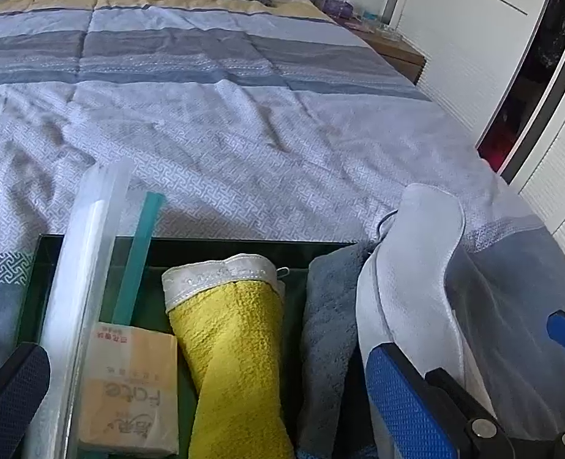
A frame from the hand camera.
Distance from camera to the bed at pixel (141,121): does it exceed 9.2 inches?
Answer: yes
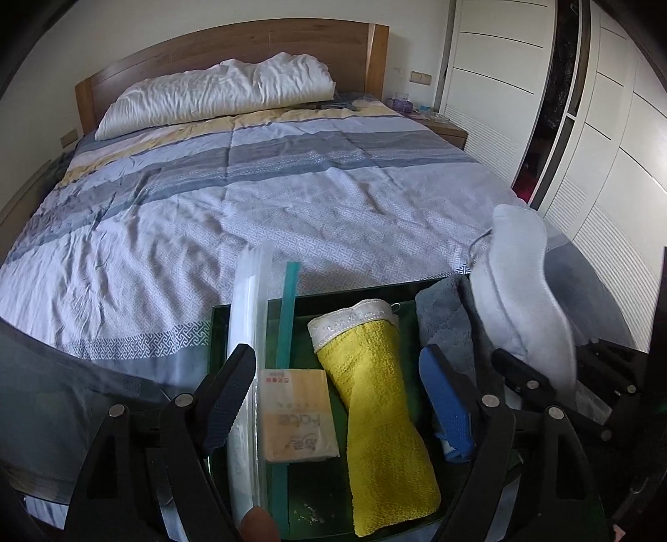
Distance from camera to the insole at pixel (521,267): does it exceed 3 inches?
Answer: yes
